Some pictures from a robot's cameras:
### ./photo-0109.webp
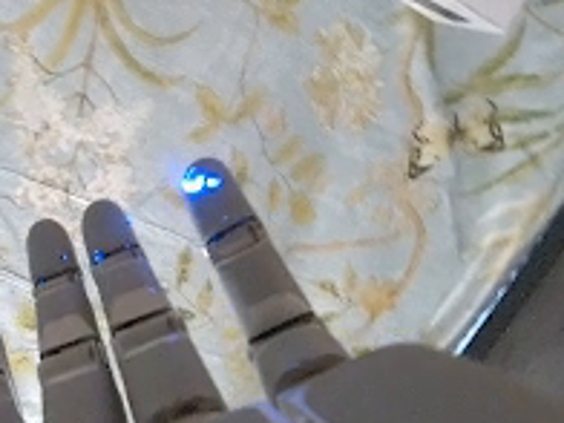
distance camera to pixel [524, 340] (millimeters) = 1793
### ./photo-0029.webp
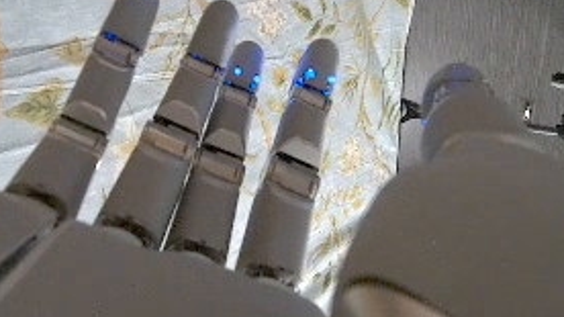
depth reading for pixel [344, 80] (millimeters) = 763
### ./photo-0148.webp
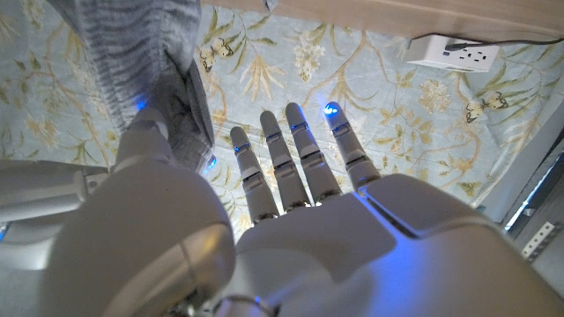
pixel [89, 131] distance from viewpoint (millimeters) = 581
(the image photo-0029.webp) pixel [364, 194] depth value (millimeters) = 902
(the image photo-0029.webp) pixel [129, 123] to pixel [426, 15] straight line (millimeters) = 1691
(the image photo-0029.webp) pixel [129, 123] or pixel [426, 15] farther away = pixel [426, 15]
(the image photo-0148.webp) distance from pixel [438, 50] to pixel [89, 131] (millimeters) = 906
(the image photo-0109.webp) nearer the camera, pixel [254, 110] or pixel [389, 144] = pixel [254, 110]
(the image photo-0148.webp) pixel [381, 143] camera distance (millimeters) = 530
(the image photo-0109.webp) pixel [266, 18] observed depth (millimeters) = 523
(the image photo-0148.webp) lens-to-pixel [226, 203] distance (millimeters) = 628
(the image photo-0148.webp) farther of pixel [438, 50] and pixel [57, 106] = pixel [57, 106]
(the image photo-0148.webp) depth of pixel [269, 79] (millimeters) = 494
